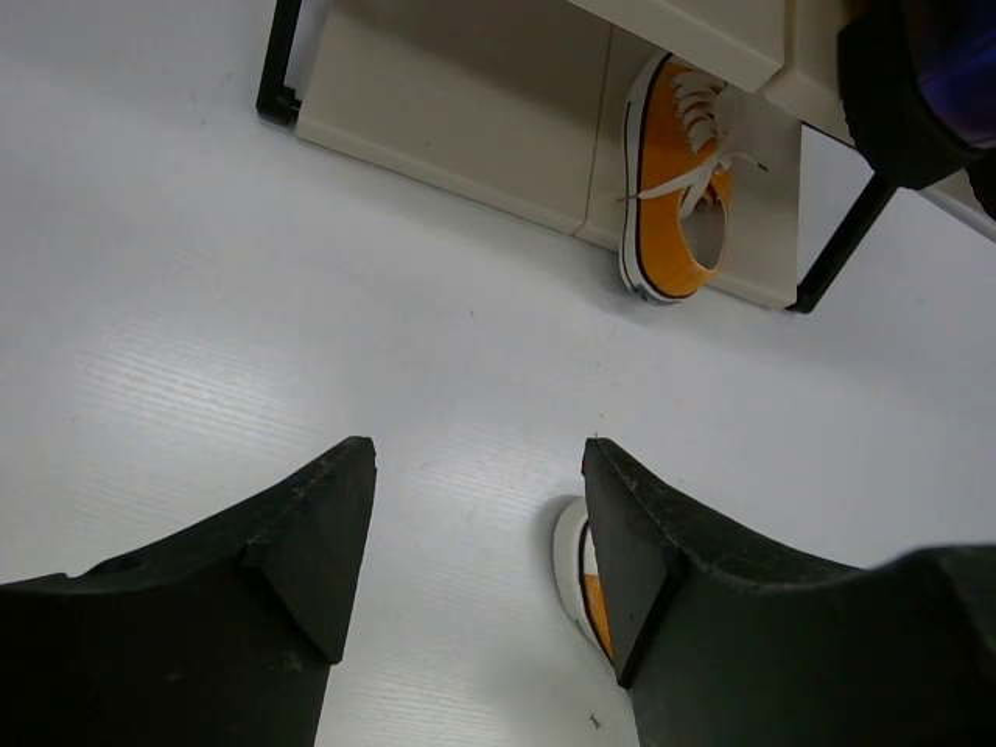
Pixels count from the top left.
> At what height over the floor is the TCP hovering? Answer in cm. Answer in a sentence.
The tips are 28.9 cm up.
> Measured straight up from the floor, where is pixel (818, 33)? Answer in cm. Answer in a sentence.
Its height is 23.0 cm.
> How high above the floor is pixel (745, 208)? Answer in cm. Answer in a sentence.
Its height is 2.7 cm.
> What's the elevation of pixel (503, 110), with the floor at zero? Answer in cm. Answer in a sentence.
Its height is 2.7 cm.
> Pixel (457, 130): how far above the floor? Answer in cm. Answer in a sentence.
Its height is 2.8 cm.
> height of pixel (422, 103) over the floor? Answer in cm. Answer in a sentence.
Its height is 2.8 cm.
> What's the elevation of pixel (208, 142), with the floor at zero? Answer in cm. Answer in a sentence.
Its height is 0.0 cm.
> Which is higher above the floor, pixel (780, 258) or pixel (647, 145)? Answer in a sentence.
It's pixel (647, 145).
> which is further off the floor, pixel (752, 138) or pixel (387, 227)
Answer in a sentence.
It's pixel (752, 138).
